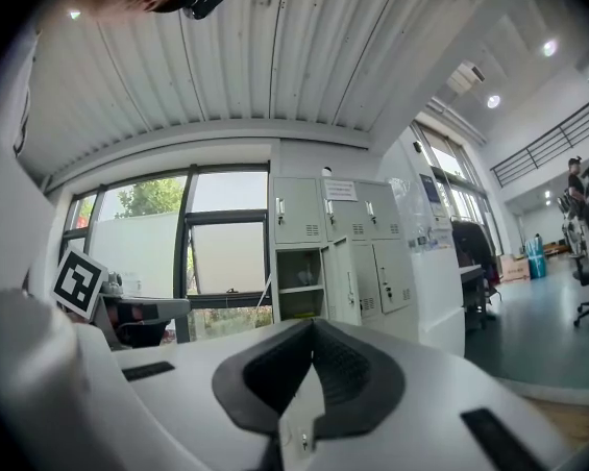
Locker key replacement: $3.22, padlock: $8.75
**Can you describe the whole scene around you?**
I'm in a bright indoor space with a ribbed white ceiling, dark-framed windows and a bank of light grey lockers, one of which is standing open. On the left there's a black and white square marker, and my dark gripper fingers are at the bottom of the view. To the right is a larger open area with a greenish floor, a railing above and a person near the edge.

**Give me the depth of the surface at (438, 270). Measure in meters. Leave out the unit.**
0.82

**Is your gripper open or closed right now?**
My gripper is open, with a gap between the fingers.

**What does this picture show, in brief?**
It shows a wide-angle view over a gripper towards grey metal lockers and windows in a bright, workshop-like room.

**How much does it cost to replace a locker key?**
It costs $3.22.

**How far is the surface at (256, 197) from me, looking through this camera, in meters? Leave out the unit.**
1.74

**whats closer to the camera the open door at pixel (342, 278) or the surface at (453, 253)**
open door at pixel (342, 278)

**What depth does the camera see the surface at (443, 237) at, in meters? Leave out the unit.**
1.49

